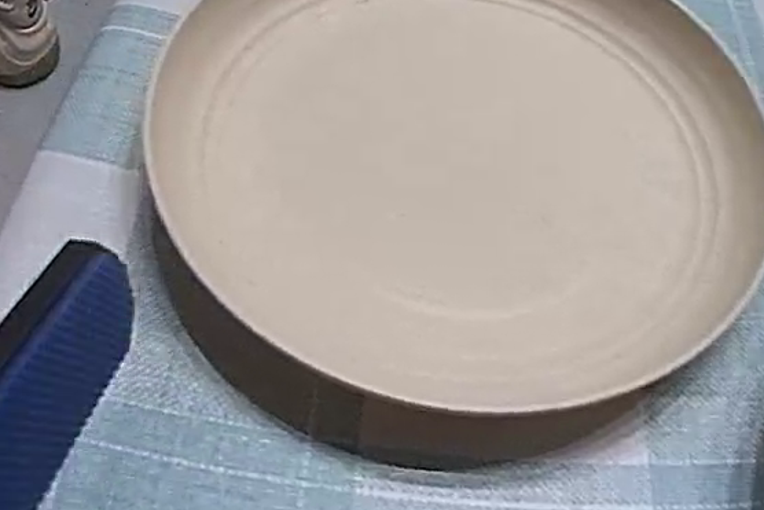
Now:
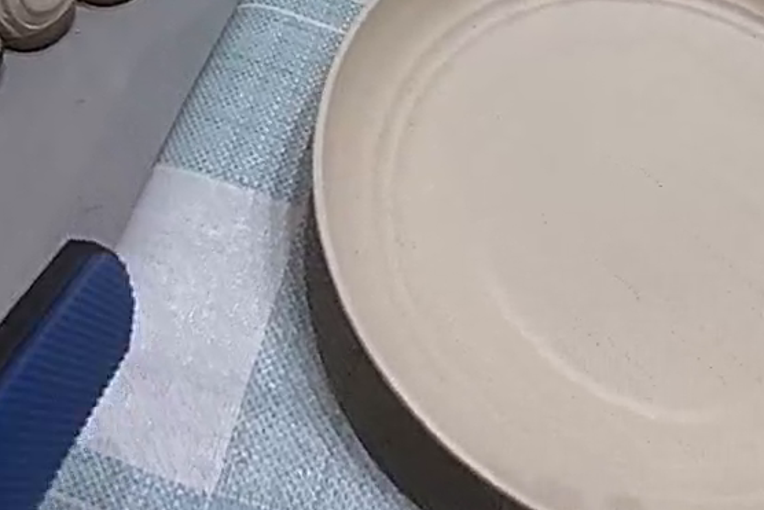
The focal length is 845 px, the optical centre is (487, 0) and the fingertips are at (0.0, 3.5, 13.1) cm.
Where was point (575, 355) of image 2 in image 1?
[372, 270]
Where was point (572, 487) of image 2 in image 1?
[374, 365]
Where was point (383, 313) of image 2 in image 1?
[210, 247]
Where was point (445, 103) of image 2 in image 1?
[257, 86]
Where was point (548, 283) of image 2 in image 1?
[347, 217]
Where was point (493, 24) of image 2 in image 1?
[299, 23]
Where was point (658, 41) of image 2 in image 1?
[445, 26]
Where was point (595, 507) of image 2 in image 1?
[394, 381]
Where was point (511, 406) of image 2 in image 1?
[314, 307]
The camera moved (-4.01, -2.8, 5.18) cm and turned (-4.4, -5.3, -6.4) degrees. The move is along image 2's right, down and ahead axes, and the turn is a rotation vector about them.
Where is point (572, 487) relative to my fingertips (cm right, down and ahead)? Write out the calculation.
Same point in image 1: (374, 365)
Lens distortion: too large to triangulate
Depth by eye ≈ 15.7 cm
Right of the camera ≈ 1.8 cm
Down from the camera ≈ 10.3 cm
Offset = (right, down, depth) - fingertips = (1.8, 10.3, 15.7) - (0.0, 3.5, 13.1) = (1.8, 6.8, 2.6) cm
Would closing now pinch that exact spot? no
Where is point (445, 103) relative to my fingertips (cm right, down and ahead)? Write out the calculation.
Same point in image 1: (257, 86)
Lens distortion: too large to triangulate
Depth by eye ≈ 22.3 cm
Right of the camera = (x - centre x) * depth / focal length = (445 - 487) * 22.3 / 845 = -1.1 cm
Down from the camera = (y - centre y) * depth / focal length = (103 - 0) * 22.3 / 845 = 2.7 cm
Offset = (right, down, depth) - fingertips = (-1.1, 2.7, 22.3) - (0.0, 3.5, 13.1) = (-1.1, -0.8, 9.2) cm
Would closing now pinch that exact spot? no
